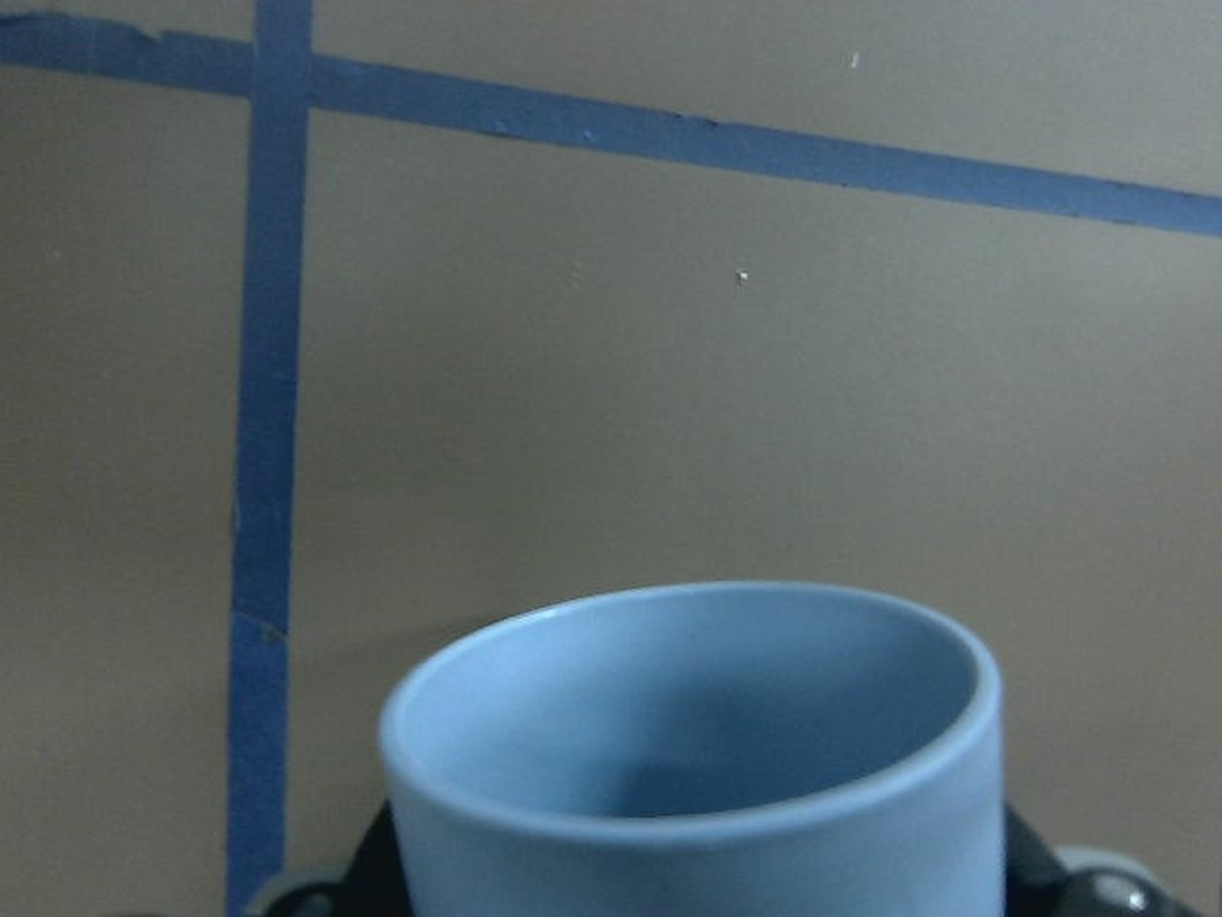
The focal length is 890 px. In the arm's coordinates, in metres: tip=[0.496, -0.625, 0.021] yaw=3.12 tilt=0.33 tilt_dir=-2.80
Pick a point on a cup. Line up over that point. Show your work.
Cup: at (701, 749)
Where the gripper would land: (680, 781)
Offset right in the picture ≈ 0.011 m
Offset up in the picture ≈ -0.001 m
Picture right, in the arm's axes = (cos(yaw), sin(yaw)) = (cos(3.12), sin(3.12)) = (-1.000, 0.022)
Picture up, in the arm's axes = (-sin(yaw), cos(yaw)) = (-0.022, -1.000)
Move = offset right × picture right + offset up × picture up = 0.011 × (-1.000, 0.022) + (-0.001) × (-0.022, -1.000) = (-0.011, 0.001) m
Target = tip + move = (0.496, -0.625) + (-0.011, 0.001) = (0.485, -0.624) m
Length of the move = √((-0.011)² + 0.001²) = 0.011 m
Already lined up (within 0.02 m)? 0.011 < 0.02, so yes
